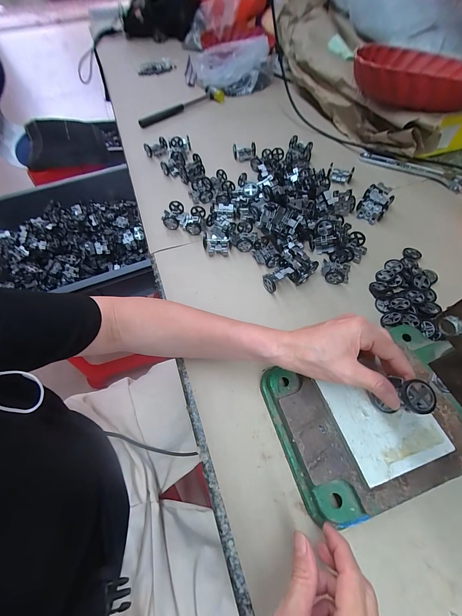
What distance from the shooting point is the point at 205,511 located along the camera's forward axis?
0.461 meters

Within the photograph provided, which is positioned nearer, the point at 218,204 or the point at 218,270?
the point at 218,270

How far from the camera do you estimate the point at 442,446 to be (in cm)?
24.3

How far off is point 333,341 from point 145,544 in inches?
14.77

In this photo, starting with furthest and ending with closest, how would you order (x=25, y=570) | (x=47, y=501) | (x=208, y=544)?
(x=208, y=544) > (x=47, y=501) > (x=25, y=570)

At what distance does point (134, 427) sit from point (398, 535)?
36.9 cm

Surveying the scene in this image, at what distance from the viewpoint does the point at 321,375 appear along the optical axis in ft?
0.814

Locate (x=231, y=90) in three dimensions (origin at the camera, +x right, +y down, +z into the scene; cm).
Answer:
(0.3, -62.2, 73.5)

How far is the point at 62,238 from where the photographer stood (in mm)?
696

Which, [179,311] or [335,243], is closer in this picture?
[179,311]

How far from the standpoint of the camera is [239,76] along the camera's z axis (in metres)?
0.705

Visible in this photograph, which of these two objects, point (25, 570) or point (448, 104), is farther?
point (448, 104)

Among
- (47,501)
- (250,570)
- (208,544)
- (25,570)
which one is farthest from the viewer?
(208,544)

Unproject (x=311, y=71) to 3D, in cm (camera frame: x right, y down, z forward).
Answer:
(20.1, -59.2, 64.4)

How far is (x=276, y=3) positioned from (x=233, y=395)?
1195mm

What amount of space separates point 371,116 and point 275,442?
65.5cm

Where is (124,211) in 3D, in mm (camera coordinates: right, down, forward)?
(-320, -289, 772)

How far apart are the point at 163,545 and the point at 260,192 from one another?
22.08 inches

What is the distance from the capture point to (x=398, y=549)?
0.248m

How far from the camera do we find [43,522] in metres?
0.296

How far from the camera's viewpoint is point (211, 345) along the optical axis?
28.5cm

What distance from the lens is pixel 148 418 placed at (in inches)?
17.44

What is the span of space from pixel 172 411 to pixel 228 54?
0.964 meters
